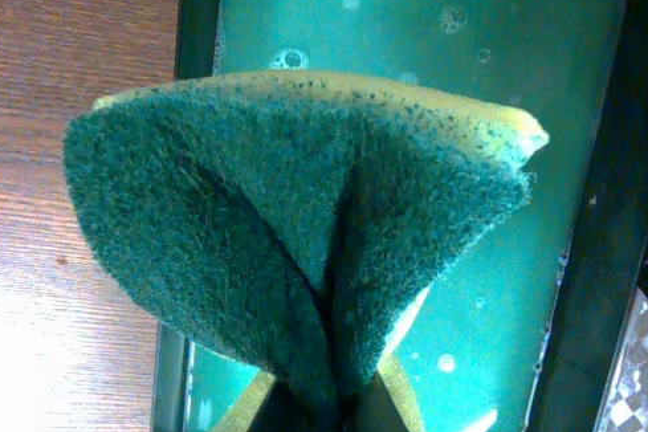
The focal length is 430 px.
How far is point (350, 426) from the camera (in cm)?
6.3
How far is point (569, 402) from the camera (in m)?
0.200
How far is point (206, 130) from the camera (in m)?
0.064
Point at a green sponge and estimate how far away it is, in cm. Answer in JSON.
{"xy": [285, 192], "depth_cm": 6.7}
